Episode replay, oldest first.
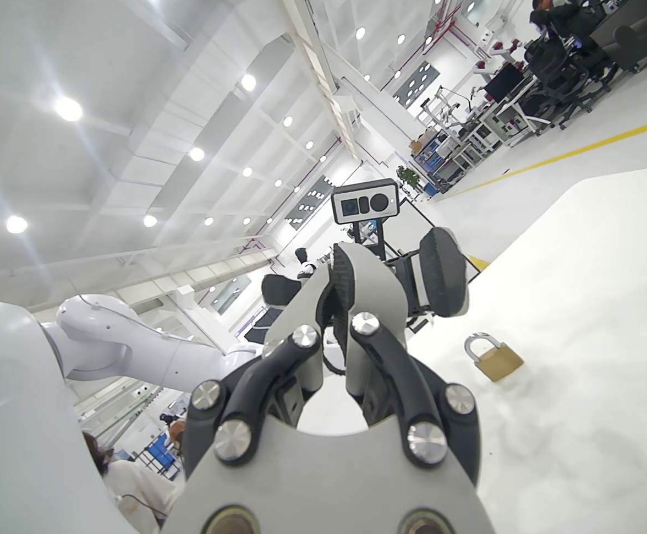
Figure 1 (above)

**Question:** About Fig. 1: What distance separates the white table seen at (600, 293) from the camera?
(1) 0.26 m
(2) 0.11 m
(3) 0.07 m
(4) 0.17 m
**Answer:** 1

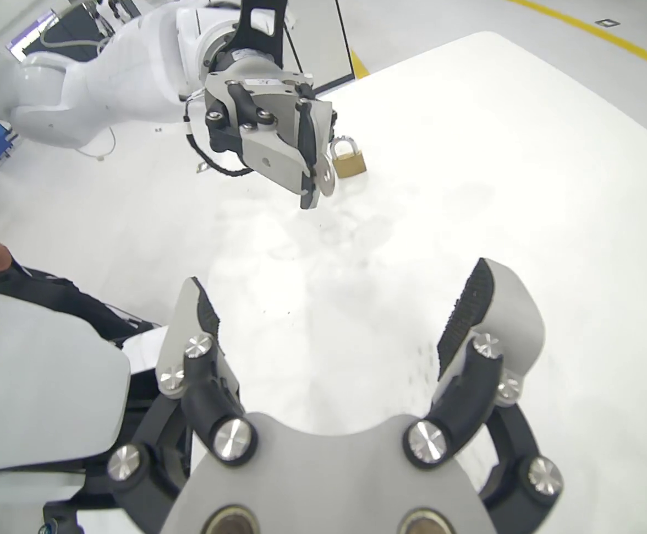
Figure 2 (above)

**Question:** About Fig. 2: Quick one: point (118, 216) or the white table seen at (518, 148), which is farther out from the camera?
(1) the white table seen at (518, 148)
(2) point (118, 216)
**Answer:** 2

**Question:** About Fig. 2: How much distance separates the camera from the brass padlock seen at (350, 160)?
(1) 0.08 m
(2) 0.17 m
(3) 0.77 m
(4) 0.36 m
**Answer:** 4

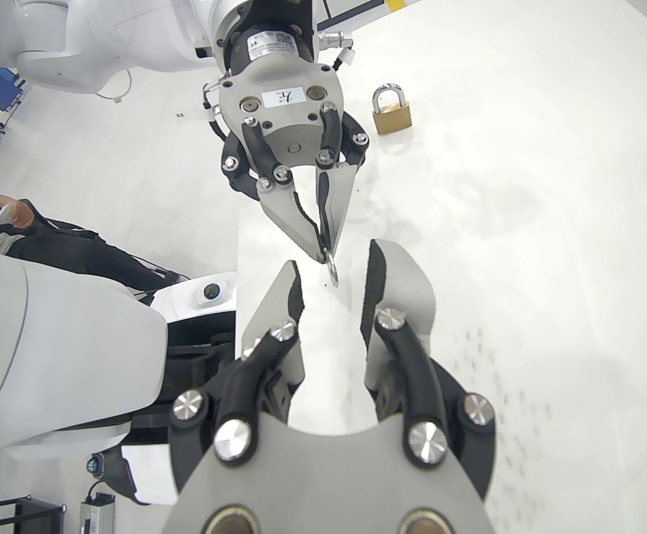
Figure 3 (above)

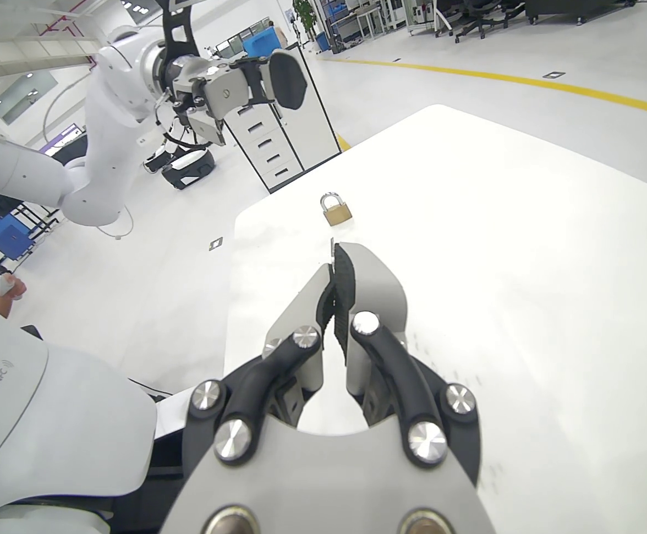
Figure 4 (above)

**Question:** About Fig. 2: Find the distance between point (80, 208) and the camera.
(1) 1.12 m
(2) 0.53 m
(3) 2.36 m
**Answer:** 3

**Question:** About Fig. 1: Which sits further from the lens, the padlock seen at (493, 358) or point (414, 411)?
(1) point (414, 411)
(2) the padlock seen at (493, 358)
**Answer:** 2

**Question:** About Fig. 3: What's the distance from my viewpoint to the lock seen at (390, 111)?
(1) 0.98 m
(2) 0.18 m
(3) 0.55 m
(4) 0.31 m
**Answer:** 4

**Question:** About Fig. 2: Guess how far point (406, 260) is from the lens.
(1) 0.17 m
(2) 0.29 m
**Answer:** 2

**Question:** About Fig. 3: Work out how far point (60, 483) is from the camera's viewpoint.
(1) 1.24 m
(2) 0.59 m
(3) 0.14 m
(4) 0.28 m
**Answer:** 1

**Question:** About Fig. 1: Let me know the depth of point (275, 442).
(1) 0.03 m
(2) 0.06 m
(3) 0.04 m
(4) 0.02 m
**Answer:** 2

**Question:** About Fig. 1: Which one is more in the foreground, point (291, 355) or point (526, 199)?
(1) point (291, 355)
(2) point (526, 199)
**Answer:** 1

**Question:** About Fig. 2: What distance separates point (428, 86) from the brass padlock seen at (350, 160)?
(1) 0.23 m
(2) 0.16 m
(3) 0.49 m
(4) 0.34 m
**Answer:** 1

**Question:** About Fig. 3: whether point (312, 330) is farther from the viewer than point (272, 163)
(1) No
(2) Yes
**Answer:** 2

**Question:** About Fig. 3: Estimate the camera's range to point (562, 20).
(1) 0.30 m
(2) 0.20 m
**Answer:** 1

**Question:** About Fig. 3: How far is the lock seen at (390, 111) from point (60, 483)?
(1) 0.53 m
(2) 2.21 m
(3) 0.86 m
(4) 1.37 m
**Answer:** 2

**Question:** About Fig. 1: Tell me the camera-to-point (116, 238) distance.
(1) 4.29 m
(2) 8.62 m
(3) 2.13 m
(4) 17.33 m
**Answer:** 1

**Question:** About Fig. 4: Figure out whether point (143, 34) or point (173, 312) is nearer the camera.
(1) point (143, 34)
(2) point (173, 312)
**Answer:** 1

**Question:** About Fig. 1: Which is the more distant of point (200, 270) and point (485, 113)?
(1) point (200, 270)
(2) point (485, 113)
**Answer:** 1

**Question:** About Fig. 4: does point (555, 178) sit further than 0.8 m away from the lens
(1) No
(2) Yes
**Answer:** 1

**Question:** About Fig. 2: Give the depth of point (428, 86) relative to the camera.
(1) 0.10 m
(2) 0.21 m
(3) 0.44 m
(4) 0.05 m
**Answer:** 3

